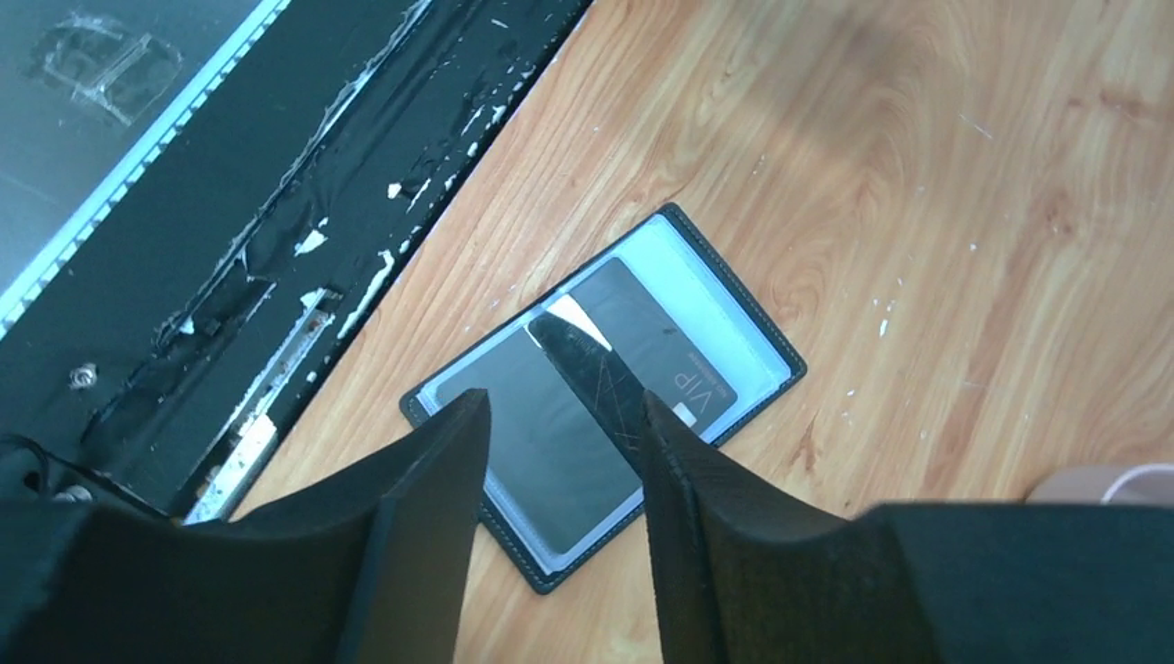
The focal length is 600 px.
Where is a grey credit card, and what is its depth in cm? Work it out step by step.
Position in the image: (658, 352)
Edge pixels: (592, 276), (716, 419)
Size in the image = √((716 − 592)² + (419 − 276)²) = 189 px
Physical size ≈ 8.4 cm
Depth = focal length × physical size / size in the image = 600 × 8.4 / 189 = 26.7 cm
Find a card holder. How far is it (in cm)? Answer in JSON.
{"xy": [658, 307], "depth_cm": 27.1}
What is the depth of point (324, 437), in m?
0.25
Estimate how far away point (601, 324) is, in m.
0.27
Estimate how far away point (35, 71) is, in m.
0.27
